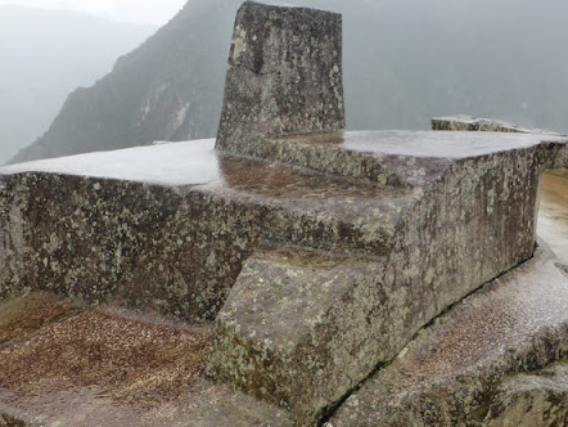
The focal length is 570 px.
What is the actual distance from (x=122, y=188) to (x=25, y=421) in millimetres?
1168

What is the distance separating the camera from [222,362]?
213cm

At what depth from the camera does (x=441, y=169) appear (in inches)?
102

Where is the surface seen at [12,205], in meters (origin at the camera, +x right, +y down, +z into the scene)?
(-1.43, -0.04, 2.91)

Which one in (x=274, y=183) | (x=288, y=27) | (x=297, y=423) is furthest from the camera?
(x=288, y=27)

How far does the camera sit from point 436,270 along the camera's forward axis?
8.60 ft

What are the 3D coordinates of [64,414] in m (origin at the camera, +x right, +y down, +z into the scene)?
(-0.80, 0.73, 2.02)

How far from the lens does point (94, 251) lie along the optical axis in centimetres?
287

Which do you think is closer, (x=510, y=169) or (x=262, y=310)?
(x=262, y=310)

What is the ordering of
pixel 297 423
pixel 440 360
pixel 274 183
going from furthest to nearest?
pixel 274 183 > pixel 440 360 > pixel 297 423

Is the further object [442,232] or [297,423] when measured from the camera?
[442,232]

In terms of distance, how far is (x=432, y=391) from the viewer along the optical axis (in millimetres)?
2248

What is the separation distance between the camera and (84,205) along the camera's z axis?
284 centimetres

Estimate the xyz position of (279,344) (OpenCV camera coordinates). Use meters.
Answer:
(-0.02, 0.46, 2.01)

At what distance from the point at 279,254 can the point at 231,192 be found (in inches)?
16.6

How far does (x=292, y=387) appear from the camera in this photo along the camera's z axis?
2006 millimetres

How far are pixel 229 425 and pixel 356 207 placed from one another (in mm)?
1040

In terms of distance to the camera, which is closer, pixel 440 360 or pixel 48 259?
pixel 440 360

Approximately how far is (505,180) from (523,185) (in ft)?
0.87

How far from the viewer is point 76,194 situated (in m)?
2.85

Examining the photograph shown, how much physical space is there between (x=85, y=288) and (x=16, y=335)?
0.42m

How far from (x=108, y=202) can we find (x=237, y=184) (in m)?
0.65

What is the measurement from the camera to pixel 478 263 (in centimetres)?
298
